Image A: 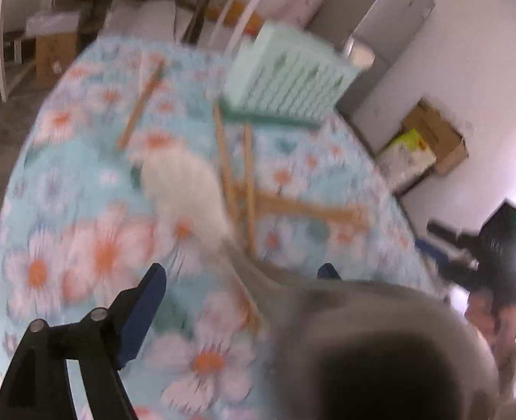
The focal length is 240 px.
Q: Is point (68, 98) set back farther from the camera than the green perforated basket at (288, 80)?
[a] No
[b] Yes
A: [a]
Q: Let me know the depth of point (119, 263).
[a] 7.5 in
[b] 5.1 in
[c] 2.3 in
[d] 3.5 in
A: [b]
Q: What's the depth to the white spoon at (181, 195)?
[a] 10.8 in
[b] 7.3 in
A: [b]
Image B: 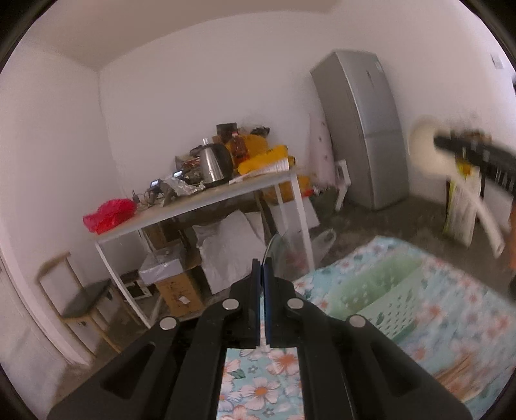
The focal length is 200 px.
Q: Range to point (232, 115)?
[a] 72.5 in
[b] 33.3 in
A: [a]
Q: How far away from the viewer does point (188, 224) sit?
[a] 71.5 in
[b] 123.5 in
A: [a]
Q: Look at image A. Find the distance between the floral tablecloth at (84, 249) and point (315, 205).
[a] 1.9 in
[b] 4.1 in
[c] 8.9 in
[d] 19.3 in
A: [c]
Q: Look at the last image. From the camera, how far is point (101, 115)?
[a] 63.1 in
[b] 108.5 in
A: [a]
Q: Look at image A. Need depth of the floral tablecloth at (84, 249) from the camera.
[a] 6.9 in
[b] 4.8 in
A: [b]
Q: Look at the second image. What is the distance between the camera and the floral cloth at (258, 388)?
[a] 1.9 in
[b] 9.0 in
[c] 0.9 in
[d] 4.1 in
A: [b]
